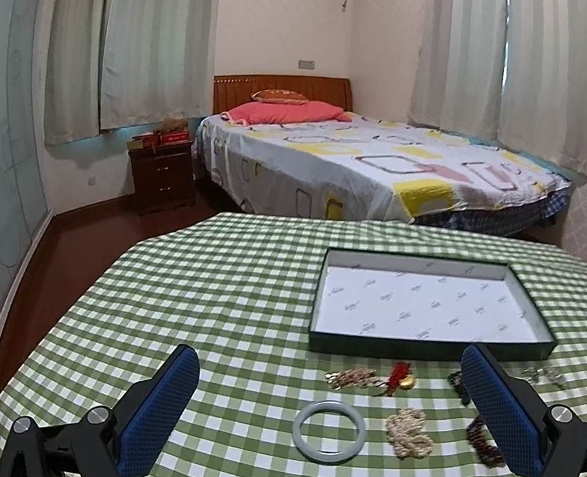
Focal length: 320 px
| pixel (545, 67) range from camera (feet) | 3.9 |
| depth order pixel (465, 427) vs pixel (387, 70) - farther | pixel (387, 70) |
| point-to-point distance pixel (484, 111)–pixel (465, 427) (feet) | 6.7 |
